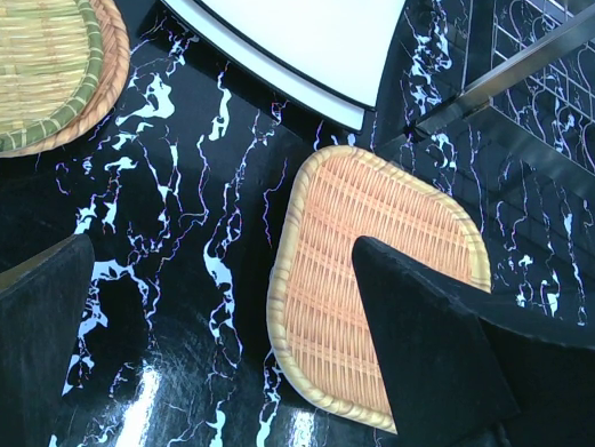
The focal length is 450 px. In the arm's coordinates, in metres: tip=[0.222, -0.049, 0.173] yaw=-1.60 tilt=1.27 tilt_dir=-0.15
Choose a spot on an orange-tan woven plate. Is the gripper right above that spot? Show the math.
Orange-tan woven plate: at (351, 194)
Where the gripper would land: (132, 308)
Offset right in the image ≈ 0.161 m
Offset up in the image ≈ 0.095 m
Image right, in the arm's axes = (cos(yaw), sin(yaw)) = (cos(-1.60), sin(-1.60)) = (-0.029, -1.000)
Image up, in the arm's axes = (-sin(yaw), cos(yaw)) = (1.000, -0.029)
Move = offset right × image right + offset up × image up = 0.161 × (-0.029, -1.000) + 0.095 × (1.000, -0.029) = (0.090, -0.164) m
Target = tip + move = (0.222, -0.049) + (0.090, -0.164) = (0.312, -0.213) m
Distance to move = √(0.090² + (-0.164)²) = 0.187 m
Lined up (within 0.02 m)? 0.187 ≥ 0.02, so no
